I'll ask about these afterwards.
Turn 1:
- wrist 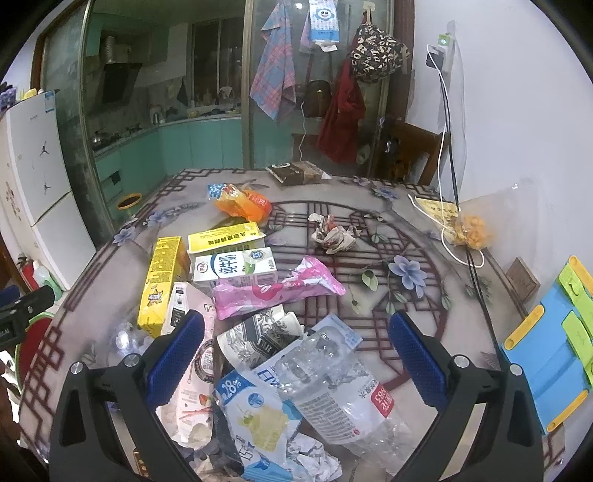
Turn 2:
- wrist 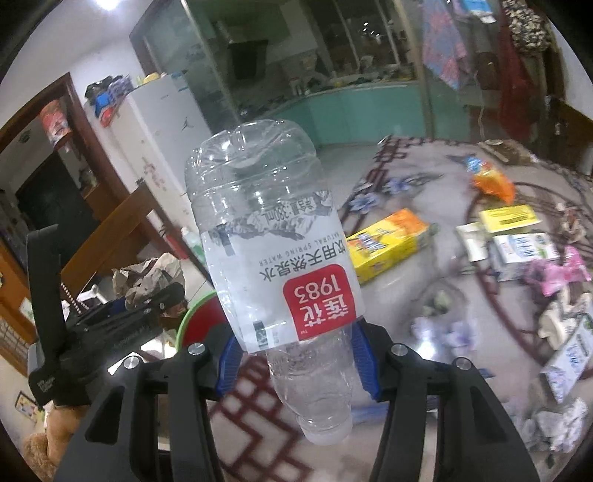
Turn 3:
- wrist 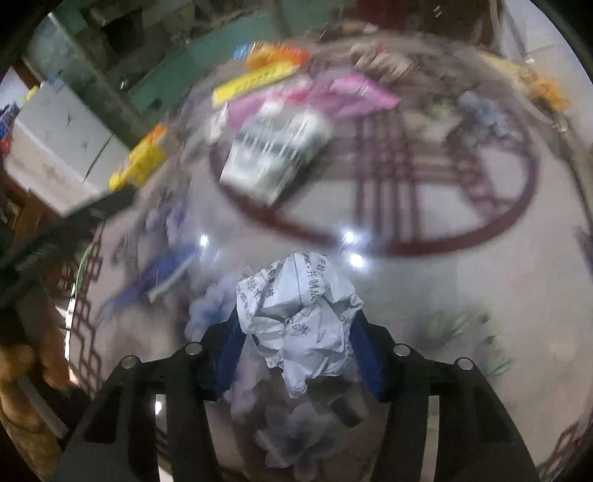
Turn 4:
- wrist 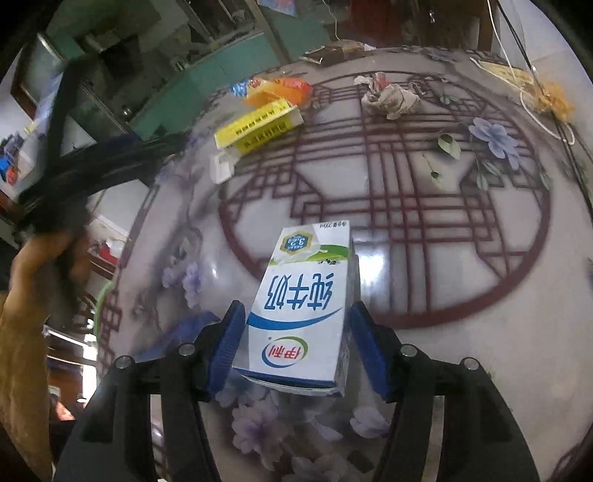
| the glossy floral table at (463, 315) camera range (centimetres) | 12.8 |
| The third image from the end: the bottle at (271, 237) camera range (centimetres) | 8.3 |
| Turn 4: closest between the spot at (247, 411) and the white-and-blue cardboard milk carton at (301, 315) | white-and-blue cardboard milk carton at (301, 315) |
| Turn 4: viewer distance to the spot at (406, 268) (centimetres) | 16.0 |
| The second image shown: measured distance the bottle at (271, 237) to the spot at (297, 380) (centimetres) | 7.9 |
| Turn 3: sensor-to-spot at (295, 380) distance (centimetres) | 8.8 |
